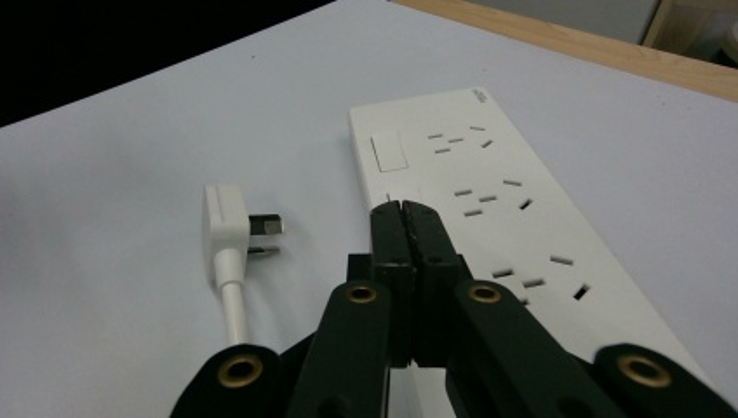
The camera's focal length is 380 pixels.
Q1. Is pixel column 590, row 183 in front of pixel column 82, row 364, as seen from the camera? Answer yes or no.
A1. no

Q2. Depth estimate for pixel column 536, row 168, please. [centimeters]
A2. 17.5 centimetres

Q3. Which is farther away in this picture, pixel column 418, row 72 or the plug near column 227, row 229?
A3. pixel column 418, row 72

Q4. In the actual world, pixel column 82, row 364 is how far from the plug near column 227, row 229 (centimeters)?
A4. 8.2 centimetres

